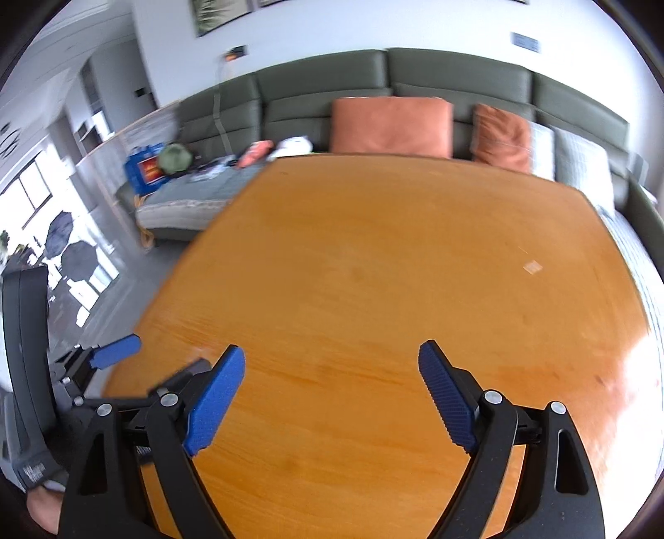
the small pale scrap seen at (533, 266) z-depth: 9.6 inches
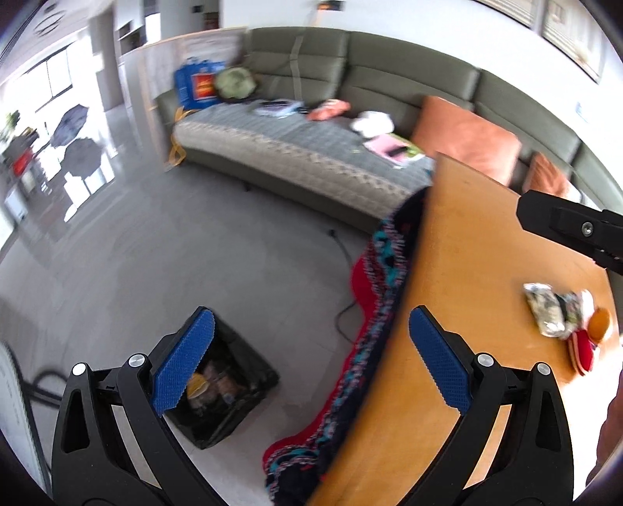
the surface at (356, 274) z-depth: 33.0 inches
